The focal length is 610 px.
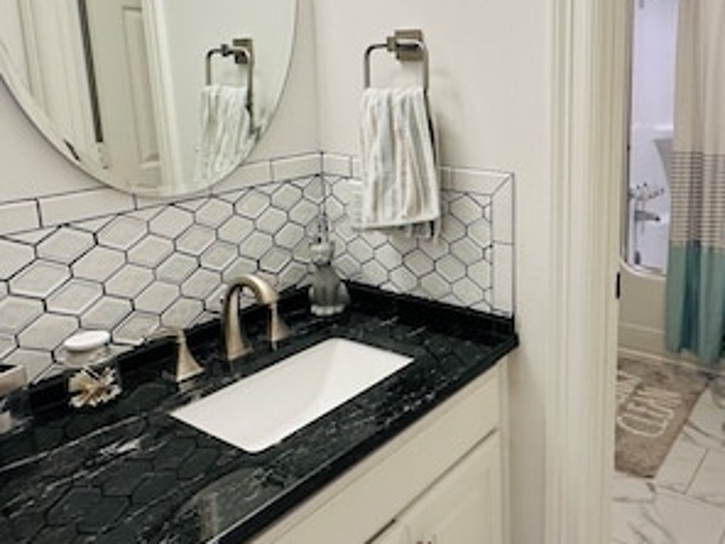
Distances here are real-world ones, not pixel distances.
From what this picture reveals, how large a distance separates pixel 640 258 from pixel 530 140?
2.25 meters

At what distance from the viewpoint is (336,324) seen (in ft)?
4.99

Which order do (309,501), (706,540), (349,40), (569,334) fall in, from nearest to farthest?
1. (309,501)
2. (569,334)
3. (349,40)
4. (706,540)

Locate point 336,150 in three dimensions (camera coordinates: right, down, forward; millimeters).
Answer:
(-49, -313, 1574)

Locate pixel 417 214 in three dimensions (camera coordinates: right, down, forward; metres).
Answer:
(0.13, -0.13, 1.30)

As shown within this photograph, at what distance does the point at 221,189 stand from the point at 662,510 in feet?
5.48

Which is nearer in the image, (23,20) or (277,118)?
(23,20)

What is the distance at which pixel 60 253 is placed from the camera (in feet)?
4.13

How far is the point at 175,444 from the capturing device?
44.2 inches

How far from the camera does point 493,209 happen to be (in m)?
1.27

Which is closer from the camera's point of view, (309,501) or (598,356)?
(309,501)

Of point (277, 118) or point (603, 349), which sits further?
point (277, 118)

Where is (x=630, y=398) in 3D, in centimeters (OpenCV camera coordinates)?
(117, 55, 254)

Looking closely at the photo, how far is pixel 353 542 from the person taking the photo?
108cm

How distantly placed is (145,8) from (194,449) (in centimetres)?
82

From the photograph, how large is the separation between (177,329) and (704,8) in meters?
2.32

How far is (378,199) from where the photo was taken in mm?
1338

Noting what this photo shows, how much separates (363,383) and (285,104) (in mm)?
680

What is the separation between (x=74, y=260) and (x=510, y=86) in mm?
860

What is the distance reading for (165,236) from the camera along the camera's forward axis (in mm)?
1384

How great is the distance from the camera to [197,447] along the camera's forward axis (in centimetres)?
110

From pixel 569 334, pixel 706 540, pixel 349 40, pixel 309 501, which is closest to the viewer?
pixel 309 501

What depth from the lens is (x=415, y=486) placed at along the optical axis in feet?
3.81
